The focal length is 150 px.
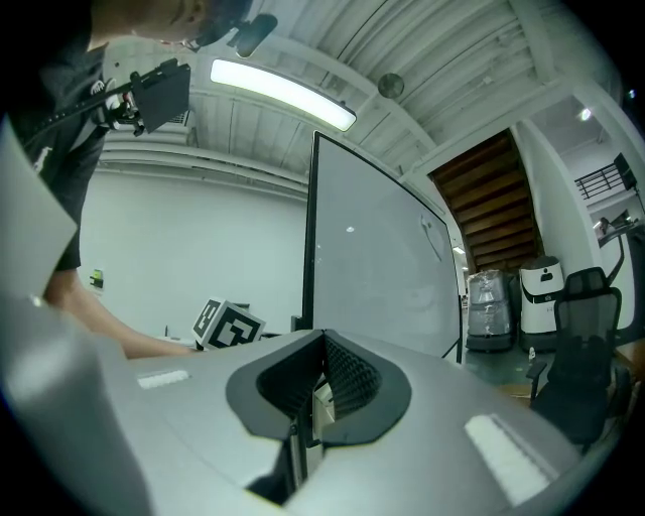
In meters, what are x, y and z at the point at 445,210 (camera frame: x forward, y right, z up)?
(2.322, 2.286, 0.831)

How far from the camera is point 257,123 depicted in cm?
127.0

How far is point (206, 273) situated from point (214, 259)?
18.1 centimetres

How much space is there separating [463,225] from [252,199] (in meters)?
3.22

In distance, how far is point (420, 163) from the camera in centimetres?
147.4

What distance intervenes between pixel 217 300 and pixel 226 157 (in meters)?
1.88

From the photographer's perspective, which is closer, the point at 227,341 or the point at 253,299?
the point at 227,341

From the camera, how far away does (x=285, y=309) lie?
1728mm

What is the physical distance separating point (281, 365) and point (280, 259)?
1860 millimetres

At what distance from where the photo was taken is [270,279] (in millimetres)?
1737

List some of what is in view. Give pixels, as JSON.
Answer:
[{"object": "whiteboard", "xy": [373, 263]}]

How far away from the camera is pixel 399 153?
1.62 m

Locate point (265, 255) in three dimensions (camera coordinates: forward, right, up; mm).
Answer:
(1781, -700, -10)

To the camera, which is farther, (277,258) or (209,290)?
(277,258)

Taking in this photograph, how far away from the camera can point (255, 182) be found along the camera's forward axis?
1867mm

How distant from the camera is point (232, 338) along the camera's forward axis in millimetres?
156

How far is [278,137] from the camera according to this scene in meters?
1.48

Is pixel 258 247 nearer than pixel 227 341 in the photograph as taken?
No
